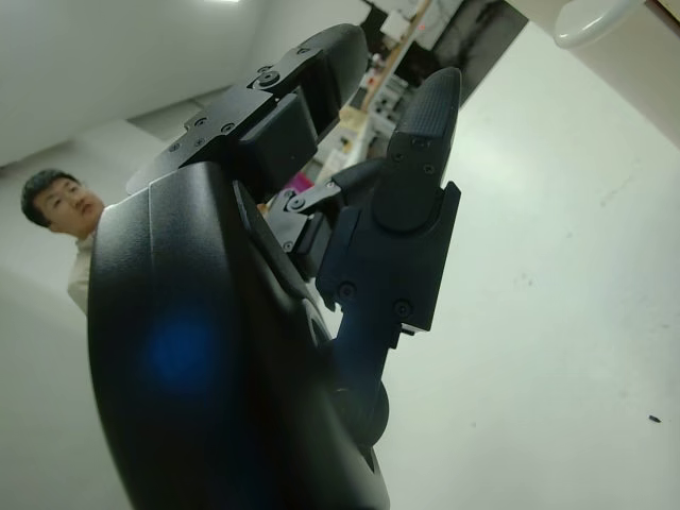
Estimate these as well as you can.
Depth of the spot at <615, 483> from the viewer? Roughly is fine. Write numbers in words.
One hundred eight millimetres
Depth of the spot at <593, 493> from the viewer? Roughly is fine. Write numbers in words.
One hundred twelve millimetres
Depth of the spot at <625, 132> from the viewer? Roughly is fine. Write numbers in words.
One hundred eighty-seven millimetres
